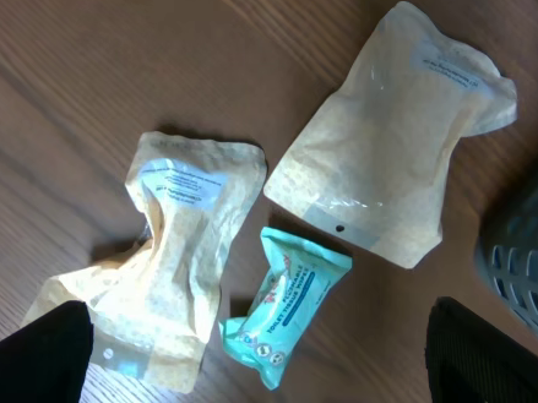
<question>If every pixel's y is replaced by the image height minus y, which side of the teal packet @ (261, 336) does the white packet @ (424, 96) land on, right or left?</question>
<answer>right</answer>
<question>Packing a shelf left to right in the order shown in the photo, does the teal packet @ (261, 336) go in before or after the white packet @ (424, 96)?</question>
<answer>before</answer>
